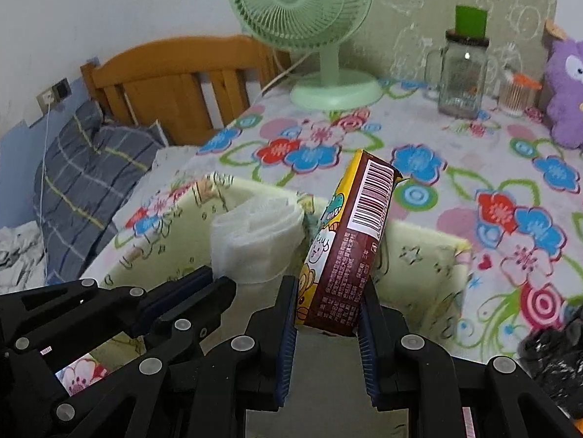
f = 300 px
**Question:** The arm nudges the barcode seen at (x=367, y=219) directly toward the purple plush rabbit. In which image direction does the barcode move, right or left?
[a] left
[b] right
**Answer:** b

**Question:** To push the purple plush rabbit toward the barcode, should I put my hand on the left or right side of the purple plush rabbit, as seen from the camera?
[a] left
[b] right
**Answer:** b

